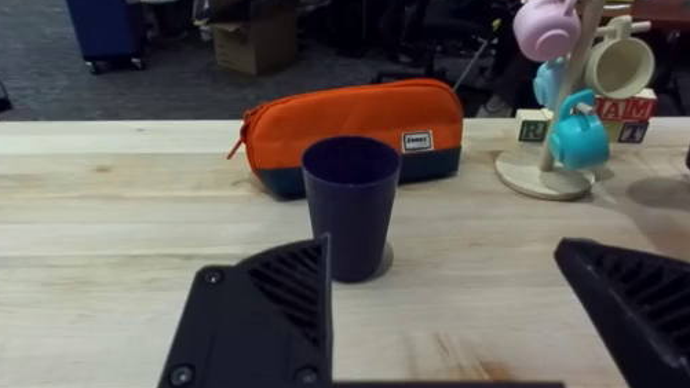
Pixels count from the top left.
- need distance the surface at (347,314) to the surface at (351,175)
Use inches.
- Approx. 4.5 inches.
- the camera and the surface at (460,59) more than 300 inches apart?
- No.
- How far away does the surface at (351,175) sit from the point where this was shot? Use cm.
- Approx. 42.6 centimetres.
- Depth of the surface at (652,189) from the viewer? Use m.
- Approx. 0.540 metres.
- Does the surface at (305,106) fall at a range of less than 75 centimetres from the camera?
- Yes.
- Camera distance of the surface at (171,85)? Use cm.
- Approx. 323.1 centimetres.
